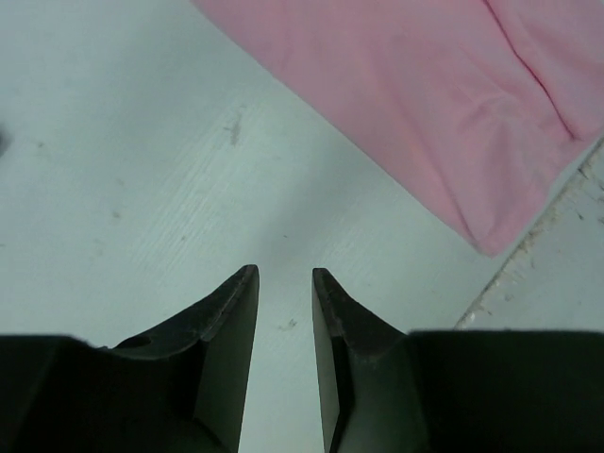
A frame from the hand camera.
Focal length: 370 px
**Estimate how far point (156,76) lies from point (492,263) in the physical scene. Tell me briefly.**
Approximately 360 mm.

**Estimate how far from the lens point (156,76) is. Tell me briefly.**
Looks like 316 mm.

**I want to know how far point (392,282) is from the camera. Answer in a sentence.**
It's about 357 mm away.

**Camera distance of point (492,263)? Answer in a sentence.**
Point (492,263) sits about 364 mm away.

